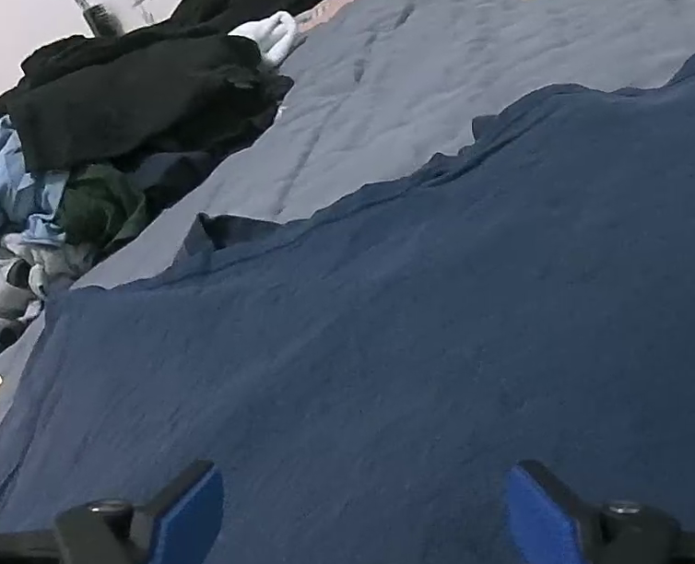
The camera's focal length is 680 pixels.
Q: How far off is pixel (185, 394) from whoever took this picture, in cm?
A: 32.2cm
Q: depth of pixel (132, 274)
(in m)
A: 0.595m
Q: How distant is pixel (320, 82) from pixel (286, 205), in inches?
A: 12.2in
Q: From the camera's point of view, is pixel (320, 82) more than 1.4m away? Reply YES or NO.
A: NO
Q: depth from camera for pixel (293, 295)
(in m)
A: 0.345m
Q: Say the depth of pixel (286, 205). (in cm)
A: 48.5cm
